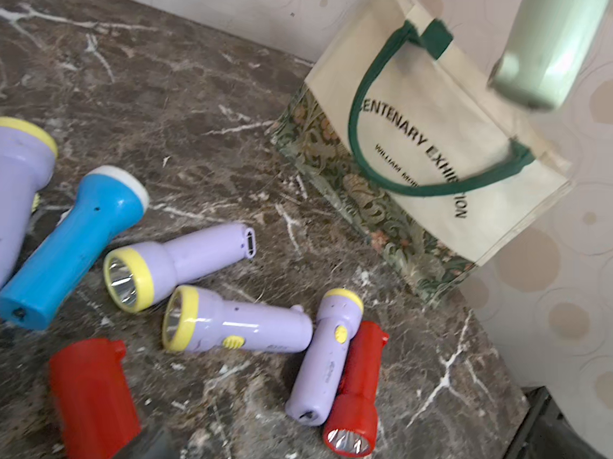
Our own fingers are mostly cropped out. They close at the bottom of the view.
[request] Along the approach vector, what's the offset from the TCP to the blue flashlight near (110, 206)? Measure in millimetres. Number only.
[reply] 188
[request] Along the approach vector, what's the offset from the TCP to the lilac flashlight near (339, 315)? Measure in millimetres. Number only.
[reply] 221
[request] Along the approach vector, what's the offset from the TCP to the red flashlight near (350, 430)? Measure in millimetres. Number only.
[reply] 134
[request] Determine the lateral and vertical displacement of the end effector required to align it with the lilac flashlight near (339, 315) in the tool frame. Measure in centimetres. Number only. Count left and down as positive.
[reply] (1, 14)
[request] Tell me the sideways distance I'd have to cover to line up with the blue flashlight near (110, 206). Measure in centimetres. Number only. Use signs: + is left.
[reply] 18
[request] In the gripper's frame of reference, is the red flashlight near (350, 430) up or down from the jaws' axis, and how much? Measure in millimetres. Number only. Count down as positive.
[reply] 175
